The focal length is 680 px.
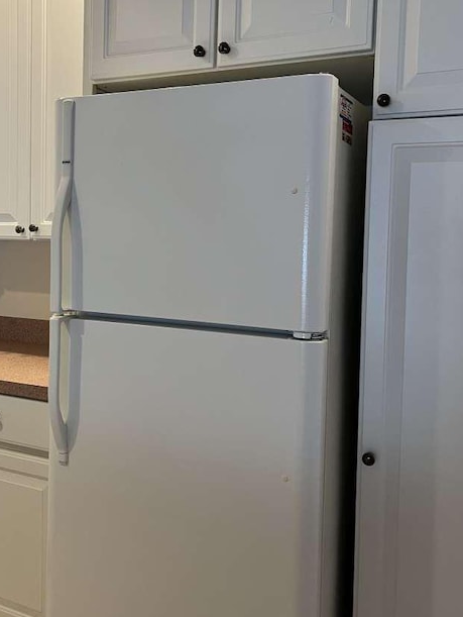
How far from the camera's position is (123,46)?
180 centimetres

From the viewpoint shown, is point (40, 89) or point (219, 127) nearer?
point (219, 127)

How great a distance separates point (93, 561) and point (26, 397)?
586mm

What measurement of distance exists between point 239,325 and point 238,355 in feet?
0.21

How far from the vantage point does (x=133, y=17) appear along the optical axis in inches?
69.8

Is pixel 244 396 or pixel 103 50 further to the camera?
pixel 103 50

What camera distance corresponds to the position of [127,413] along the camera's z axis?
1613 millimetres

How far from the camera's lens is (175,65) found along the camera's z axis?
175 centimetres

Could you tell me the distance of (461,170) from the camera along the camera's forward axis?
1457 mm

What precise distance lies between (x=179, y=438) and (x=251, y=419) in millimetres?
190

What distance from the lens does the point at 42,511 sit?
6.79 ft

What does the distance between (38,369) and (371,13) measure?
151 centimetres

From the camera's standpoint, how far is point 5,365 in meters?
2.34

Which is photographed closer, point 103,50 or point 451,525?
point 451,525

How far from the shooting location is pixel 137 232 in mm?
1566

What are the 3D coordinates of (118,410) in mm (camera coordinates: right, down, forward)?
(-270, 242, 1623)

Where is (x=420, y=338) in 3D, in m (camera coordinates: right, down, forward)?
(0.41, 0.06, 1.52)

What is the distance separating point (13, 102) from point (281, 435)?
1.61 metres

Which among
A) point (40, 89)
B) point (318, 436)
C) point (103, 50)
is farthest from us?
point (40, 89)

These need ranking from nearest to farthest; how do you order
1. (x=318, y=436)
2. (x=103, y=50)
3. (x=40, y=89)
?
(x=318, y=436)
(x=103, y=50)
(x=40, y=89)

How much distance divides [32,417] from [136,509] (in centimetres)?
59

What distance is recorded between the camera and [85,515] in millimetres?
1680

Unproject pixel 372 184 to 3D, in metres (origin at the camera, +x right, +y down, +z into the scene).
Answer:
(0.32, -0.28, 1.53)
